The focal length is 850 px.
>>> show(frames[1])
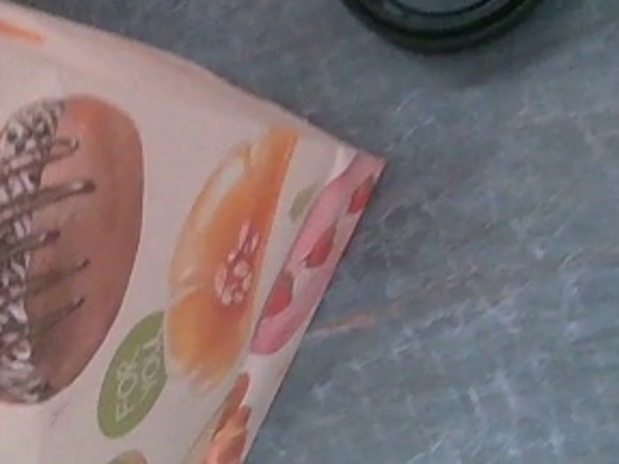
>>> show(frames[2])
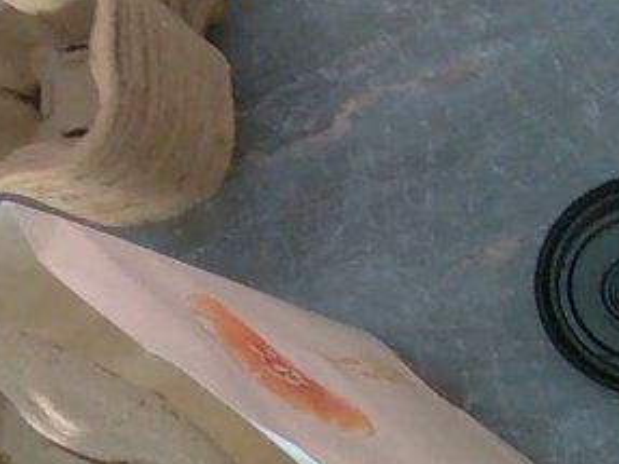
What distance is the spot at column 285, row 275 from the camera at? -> 46.0 cm.
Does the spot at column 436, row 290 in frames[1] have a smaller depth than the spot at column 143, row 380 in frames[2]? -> Nope.
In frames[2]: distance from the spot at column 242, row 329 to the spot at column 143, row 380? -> 6.0 cm.
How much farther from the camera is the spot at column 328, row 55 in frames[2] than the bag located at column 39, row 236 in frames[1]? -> 30.5 cm.
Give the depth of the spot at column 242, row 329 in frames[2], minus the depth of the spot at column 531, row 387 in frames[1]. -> -12.6 cm.
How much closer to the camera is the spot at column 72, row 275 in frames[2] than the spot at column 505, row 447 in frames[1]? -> 17.6 cm.
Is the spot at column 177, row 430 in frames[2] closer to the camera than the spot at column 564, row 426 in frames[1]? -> Yep.
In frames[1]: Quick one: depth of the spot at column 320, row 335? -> 38.6 cm.
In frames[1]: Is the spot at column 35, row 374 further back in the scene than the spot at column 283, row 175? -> Nope.
